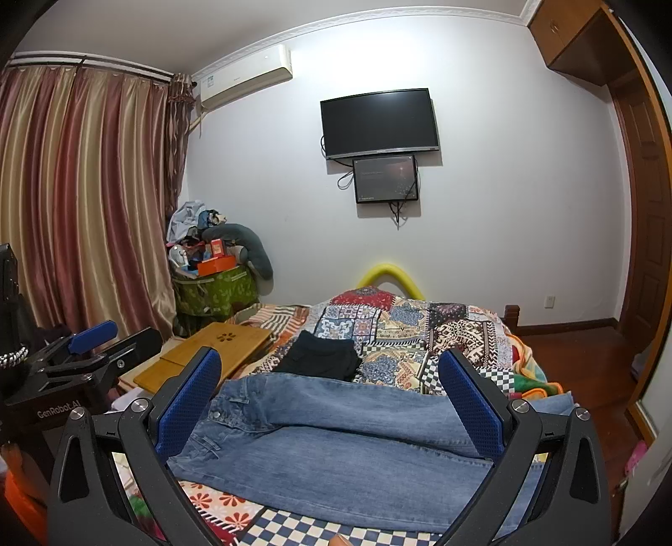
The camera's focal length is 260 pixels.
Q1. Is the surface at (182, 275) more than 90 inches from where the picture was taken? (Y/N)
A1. N

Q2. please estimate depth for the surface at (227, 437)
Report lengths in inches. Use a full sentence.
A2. The surface at (227, 437) has a depth from the camera of 17.0 inches.

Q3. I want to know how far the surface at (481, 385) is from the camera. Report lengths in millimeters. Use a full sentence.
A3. From the lens, the surface at (481, 385) is about 79 millimeters away.

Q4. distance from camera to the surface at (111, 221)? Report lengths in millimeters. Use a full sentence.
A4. In this image, the depth of the surface at (111, 221) is roughly 1228 millimeters.

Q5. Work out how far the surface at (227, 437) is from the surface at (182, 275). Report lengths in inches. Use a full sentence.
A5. The distance of the surface at (227, 437) from the surface at (182, 275) is about 60.3 inches.

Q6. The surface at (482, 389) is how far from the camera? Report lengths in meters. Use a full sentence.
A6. The depth of the surface at (482, 389) is 0.077 meters.

